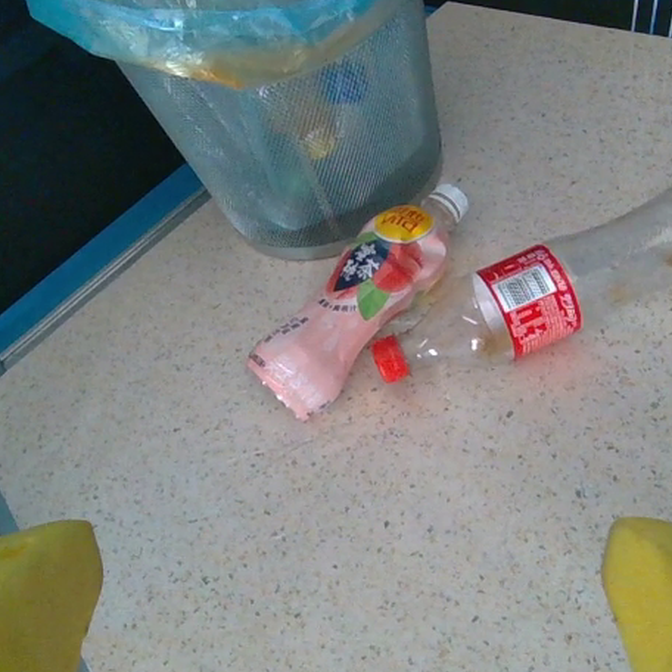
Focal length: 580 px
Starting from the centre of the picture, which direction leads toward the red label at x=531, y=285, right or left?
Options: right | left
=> right
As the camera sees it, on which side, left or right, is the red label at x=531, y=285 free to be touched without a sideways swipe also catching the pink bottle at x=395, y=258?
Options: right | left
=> right
